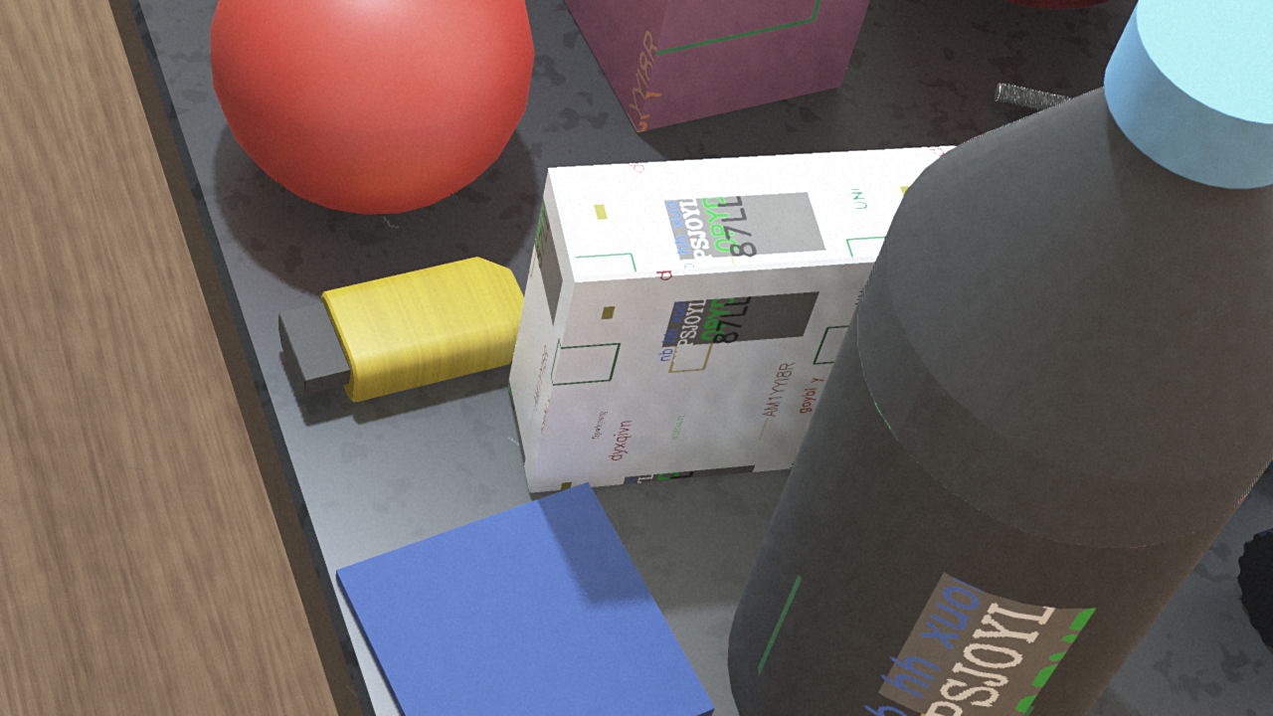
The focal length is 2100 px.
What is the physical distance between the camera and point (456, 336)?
442mm

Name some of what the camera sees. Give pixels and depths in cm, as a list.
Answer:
- box (692,310): 39.5 cm

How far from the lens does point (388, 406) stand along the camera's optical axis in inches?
17.55

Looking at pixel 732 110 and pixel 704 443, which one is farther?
pixel 732 110

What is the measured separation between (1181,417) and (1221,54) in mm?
54

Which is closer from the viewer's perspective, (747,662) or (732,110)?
(747,662)

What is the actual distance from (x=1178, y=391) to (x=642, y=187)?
0.419 feet

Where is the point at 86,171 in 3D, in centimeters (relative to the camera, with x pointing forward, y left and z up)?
(137.2, 36.0, 12.2)

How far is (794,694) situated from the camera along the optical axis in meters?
0.389

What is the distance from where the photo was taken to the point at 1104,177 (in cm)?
29.2

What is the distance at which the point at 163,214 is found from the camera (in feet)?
4.466

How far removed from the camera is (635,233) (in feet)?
1.273

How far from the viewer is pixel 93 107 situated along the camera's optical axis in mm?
1404

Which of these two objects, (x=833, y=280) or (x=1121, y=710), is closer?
(x=833, y=280)

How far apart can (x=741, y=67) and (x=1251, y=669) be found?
0.180 m

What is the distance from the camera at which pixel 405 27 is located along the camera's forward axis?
42.8 centimetres

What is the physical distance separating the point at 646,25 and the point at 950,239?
7.28 inches

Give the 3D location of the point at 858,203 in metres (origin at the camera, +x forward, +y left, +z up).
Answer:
(0.401, -0.043, 0.030)
